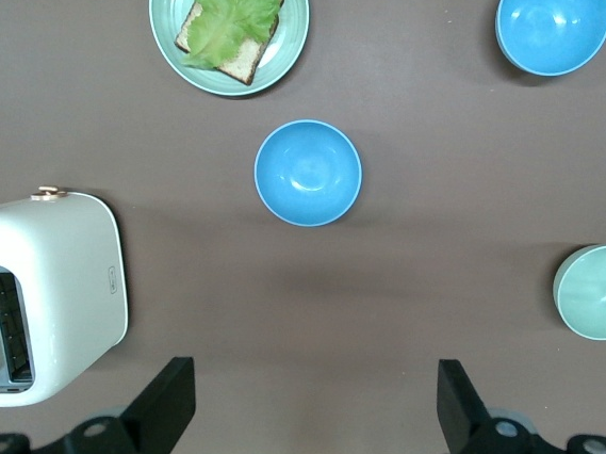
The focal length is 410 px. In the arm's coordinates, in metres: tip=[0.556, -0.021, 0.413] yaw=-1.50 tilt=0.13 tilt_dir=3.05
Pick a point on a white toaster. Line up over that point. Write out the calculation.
White toaster: pixel (62, 279)
Spot straight below the gripper: (342, 195)
Gap right in the picture ~ -0.316 m
Gap up in the picture ~ -0.074 m
Picture right, in the arm's axes = (cos(yaw), sin(yaw)) = (cos(-1.50), sin(-1.50)) = (0.071, -0.997)
Picture up, in the arm's axes = (-sin(yaw), cos(yaw)) = (0.997, 0.071)
Move = gap right * picture right + gap up * picture up = -0.316 * (0.071, -0.997) + (-0.074) * (0.997, 0.071) = (-0.096, 0.310) m
New position = tip + move = (0.556, -0.021) + (-0.096, 0.310) = (0.460, 0.289) m
Distance to move = sqrt((-0.096)**2 + 0.310**2) = 0.325 m
Already lined up (within 0.02 m)? 0.325 >= 0.02, so no
